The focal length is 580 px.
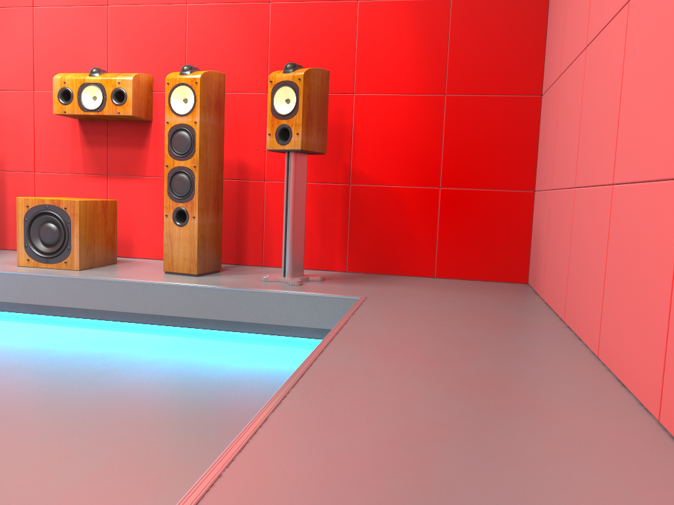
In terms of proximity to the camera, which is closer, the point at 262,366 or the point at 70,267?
the point at 262,366

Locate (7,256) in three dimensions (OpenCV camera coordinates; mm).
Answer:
(-1923, 25, 3407)

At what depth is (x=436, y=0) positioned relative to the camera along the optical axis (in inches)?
123

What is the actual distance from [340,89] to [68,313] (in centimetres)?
188

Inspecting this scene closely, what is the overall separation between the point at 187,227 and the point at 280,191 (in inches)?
25.6

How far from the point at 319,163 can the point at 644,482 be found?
2597 millimetres

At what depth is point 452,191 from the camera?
3.19 metres

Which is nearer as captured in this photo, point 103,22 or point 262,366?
point 262,366

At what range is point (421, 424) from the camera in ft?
3.75

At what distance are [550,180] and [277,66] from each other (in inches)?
64.3

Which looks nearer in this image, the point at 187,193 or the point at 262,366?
the point at 262,366

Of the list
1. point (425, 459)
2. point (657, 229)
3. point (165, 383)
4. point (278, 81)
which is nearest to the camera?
point (425, 459)

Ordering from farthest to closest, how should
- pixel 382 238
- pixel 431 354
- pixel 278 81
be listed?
pixel 382 238, pixel 278 81, pixel 431 354

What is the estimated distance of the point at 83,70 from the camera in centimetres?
353

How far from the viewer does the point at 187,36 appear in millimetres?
3387

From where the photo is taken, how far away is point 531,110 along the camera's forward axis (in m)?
3.07

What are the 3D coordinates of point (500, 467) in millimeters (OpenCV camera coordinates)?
(273, 359, 974)

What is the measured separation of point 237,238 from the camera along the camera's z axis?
3441mm

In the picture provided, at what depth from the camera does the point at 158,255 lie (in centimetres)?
355

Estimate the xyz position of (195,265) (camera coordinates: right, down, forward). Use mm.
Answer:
(-711, 68, 2924)

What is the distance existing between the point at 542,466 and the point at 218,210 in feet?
7.78

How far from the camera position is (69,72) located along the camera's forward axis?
3.55 meters

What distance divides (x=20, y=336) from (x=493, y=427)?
2.27 metres
